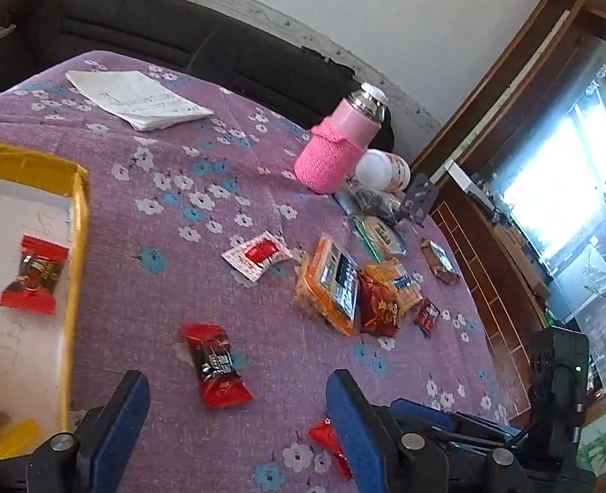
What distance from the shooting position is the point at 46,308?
0.495ft

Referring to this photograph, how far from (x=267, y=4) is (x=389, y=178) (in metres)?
1.291

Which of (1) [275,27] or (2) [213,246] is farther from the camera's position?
(1) [275,27]

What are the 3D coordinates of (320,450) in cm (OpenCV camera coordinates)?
(2.0, 15.3, 21.9)

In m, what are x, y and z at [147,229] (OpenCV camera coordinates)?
(-0.134, -0.018, 0.267)

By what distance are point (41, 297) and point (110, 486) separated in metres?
0.150

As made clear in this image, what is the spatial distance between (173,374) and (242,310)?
8.8 cm

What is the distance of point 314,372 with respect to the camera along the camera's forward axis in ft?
0.890

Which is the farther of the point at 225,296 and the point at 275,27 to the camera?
the point at 275,27

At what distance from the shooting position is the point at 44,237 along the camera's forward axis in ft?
0.623

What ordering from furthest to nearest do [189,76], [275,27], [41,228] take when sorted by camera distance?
1. [275,27]
2. [189,76]
3. [41,228]

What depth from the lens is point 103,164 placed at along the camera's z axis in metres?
0.280

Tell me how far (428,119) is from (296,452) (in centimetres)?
207.1

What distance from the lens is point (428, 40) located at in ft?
5.010

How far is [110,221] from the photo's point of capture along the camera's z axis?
246 millimetres

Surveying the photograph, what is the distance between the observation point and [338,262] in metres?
0.359

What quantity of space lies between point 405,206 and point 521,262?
0.814m

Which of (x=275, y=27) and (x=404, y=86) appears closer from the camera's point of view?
(x=275, y=27)

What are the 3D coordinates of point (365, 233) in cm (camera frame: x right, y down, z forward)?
(9.6, -2.2, 50.5)

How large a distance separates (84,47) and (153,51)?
30.7 centimetres

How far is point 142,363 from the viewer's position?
18.5 cm

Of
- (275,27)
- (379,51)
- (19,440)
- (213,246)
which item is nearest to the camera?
(19,440)

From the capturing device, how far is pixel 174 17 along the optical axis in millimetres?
1099
